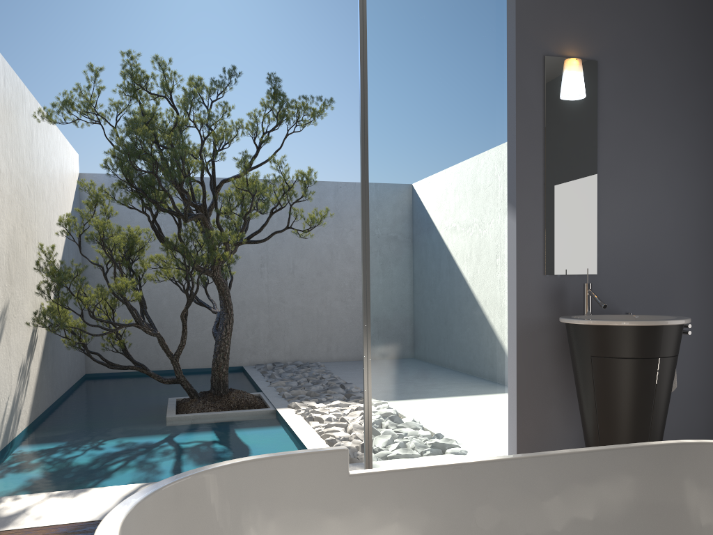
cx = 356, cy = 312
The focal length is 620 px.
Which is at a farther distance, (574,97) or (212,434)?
(212,434)

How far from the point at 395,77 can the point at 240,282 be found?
19.6ft

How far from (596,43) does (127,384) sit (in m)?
6.55

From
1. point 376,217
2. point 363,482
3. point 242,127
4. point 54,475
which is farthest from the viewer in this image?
point 242,127

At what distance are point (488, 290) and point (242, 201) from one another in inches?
97.8

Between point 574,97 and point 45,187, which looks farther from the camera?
point 45,187

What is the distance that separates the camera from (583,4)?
364 centimetres

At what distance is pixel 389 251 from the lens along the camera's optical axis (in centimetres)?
349

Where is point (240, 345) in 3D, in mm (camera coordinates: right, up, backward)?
(-1709, -496, -9077)

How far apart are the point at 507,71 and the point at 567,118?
445 millimetres

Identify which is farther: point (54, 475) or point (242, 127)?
point (242, 127)

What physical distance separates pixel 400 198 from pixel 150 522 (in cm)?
251

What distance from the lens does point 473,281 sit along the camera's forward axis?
363 centimetres

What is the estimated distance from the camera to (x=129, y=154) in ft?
15.3

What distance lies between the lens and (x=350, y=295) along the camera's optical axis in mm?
9512

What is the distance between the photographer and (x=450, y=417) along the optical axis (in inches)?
143

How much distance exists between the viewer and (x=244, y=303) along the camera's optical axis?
907 centimetres

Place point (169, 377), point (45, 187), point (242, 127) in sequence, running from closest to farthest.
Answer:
point (242, 127)
point (45, 187)
point (169, 377)

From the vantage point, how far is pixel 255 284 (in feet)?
29.9

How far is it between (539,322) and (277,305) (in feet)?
19.7

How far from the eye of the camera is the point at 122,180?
223 inches

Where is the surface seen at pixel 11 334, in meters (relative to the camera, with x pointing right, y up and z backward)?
(-2.72, -0.18, -4.86)

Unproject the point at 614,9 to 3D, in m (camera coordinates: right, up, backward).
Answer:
(1.55, 1.82, -3.69)
